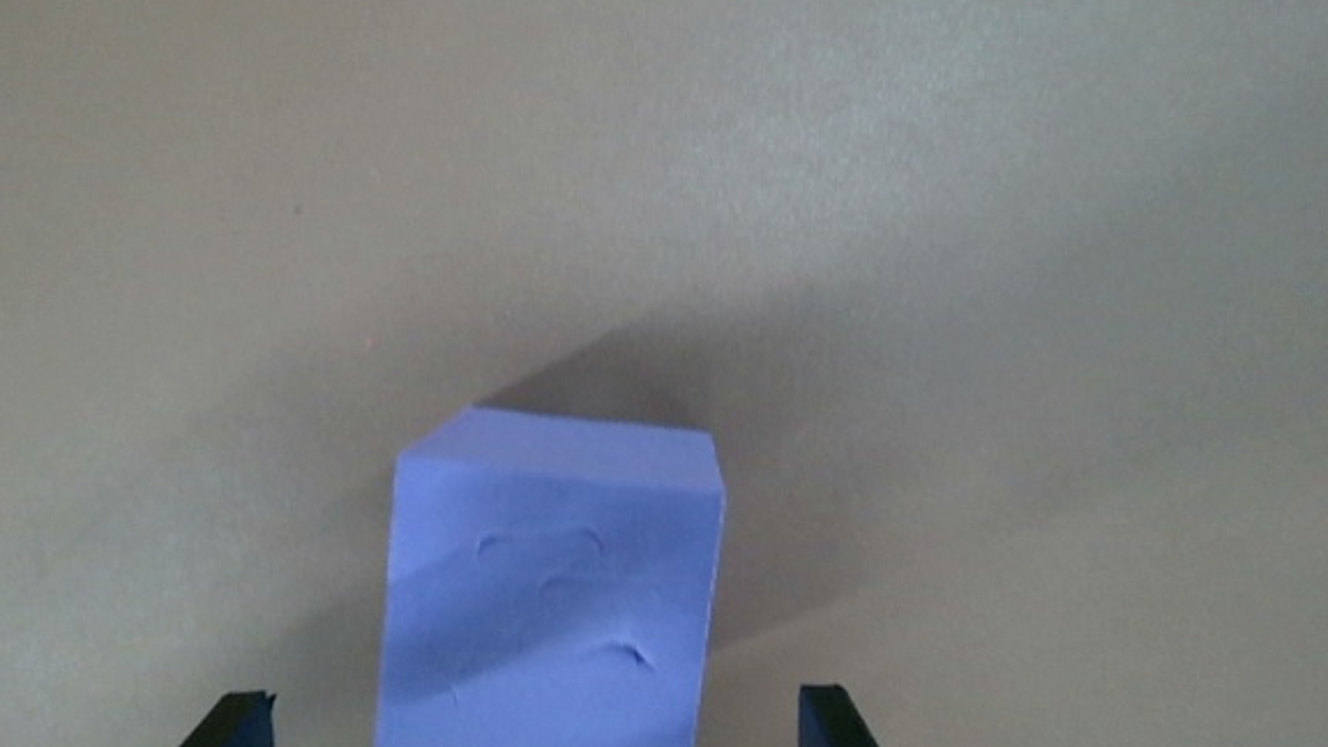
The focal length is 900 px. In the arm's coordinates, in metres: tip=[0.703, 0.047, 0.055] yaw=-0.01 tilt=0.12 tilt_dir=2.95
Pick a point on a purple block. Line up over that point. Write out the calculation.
Purple block: at (556, 609)
Where the gripper would land: (538, 699)
Gap right in the picture: about 0.004 m
Gap up in the picture: about 0.018 m
Picture right, in the arm's axes = (cos(yaw), sin(yaw)) = (cos(-0.01), sin(-0.01)) = (1.000, -0.010)
Picture up, in the arm's axes = (-sin(yaw), cos(yaw)) = (0.010, 1.000)
Move = gap right * picture right + gap up * picture up = 0.004 * (1.000, -0.010) + 0.018 * (0.010, 1.000) = (0.004, 0.018) m
Target = tip + move = (0.703, 0.047) + (0.004, 0.018) = (0.707, 0.065) m
Length of the move = sqrt(0.004^2 + 0.018^2) = 0.018 m
Lined up before the move (within 0.02 m)? 0.018 < 0.02, so yes
